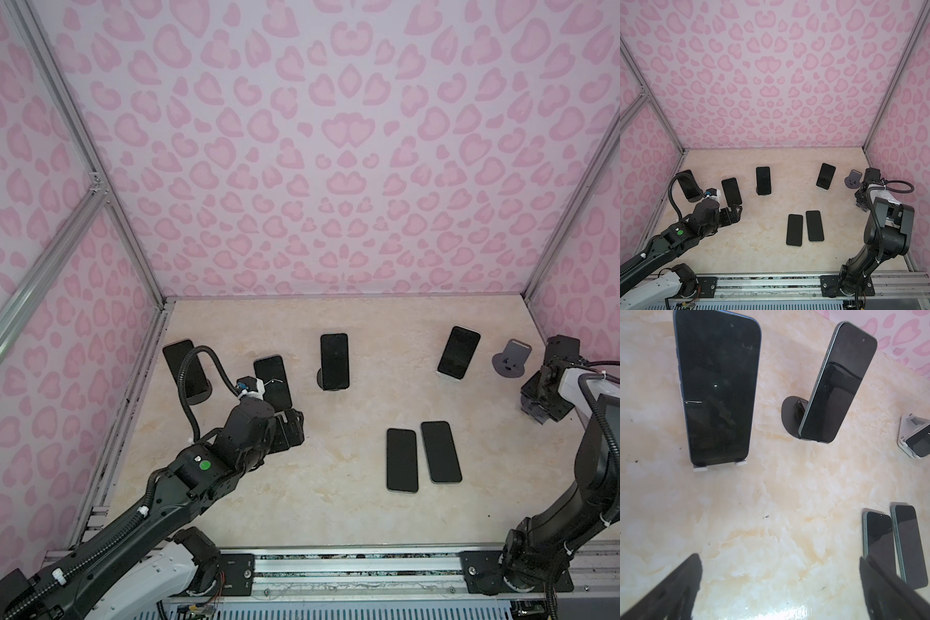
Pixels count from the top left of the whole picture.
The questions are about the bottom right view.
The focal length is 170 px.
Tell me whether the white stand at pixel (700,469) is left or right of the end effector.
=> left
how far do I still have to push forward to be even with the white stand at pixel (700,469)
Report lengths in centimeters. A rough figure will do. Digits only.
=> 12
